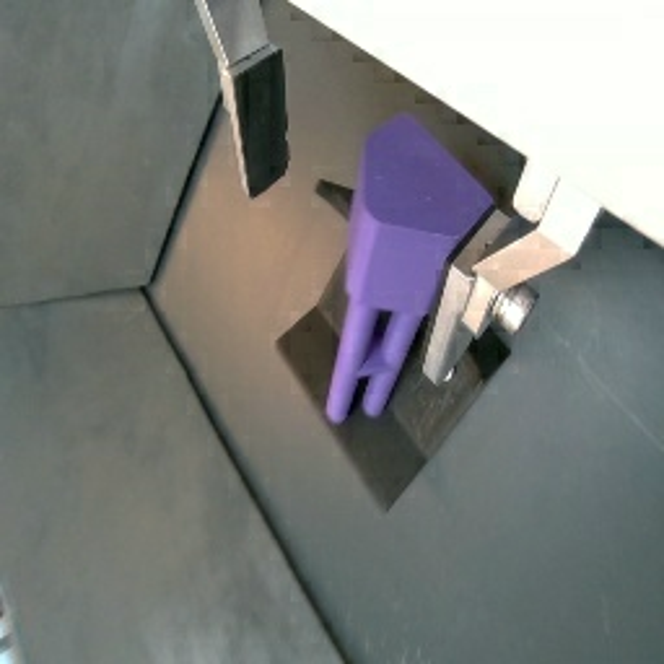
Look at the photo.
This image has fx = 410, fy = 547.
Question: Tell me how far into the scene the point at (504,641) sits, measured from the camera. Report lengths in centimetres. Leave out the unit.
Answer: 26.3

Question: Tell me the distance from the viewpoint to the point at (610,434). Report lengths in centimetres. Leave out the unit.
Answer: 22.3

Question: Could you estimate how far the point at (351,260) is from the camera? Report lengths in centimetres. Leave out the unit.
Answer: 17.6

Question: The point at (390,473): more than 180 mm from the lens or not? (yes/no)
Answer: yes

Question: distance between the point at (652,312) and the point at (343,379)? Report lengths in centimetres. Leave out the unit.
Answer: 16.6

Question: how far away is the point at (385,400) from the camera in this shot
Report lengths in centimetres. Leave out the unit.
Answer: 27.1

